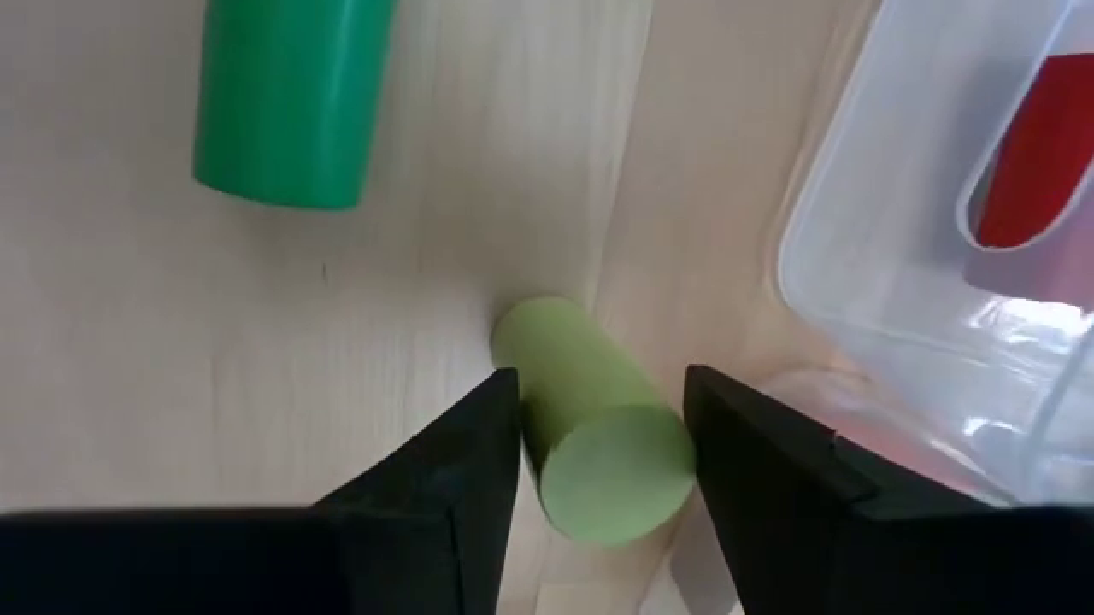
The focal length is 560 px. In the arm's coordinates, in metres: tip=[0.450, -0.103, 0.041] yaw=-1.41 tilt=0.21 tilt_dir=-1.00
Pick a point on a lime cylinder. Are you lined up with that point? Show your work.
Lime cylinder: at (592, 419)
Going straight down, the gripper lands at: (601, 404)
Offset right in the picture: about -0.006 m
Offset up in the picture: about 0.006 m (as if seen from straight overhead; perspective puts the point's pixel below the landing spot)
Picture right, in the arm's axes = (cos(yaw), sin(yaw)) = (cos(-1.41), sin(-1.41)) = (0.160, -0.987)
Picture up, in the arm's axes = (-sin(yaw), cos(yaw)) = (0.987, 0.160)
Move = offset right * picture right + offset up * picture up = -0.006 * (0.160, -0.987) + 0.006 * (0.987, 0.160) = (0.005, 0.007) m
New position = tip + move = (0.450, -0.103) + (0.005, 0.007) = (0.455, -0.096) m
Length of the move = sqrt(0.005^2 + 0.007^2) = 0.009 m
Lined up (within 0.02 m)? 0.009 < 0.02, so yes
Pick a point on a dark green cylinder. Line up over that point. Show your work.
Dark green cylinder: at (291, 94)
Going straight down, the gripper lands at: (601, 404)
Offset right in the picture: about -0.053 m
Offset up in the picture: about 0.057 m
Picture right, in the arm's axes = (cos(yaw), sin(yaw)) = (cos(-1.41), sin(-1.41)) = (0.160, -0.987)
Picture up, in the arm's axes = (-sin(yaw), cos(yaw)) = (0.987, 0.160)
Move = offset right * picture right + offset up * picture up = -0.053 * (0.160, -0.987) + 0.057 * (0.987, 0.160) = (0.048, 0.061) m
New position = tip + move = (0.450, -0.103) + (0.048, 0.061) = (0.498, -0.042) m
Length of the move = sqrt(0.048^2 + 0.061^2) = 0.078 m
Lined up already (within 0.02 m)? 0.078 >= 0.02, so no
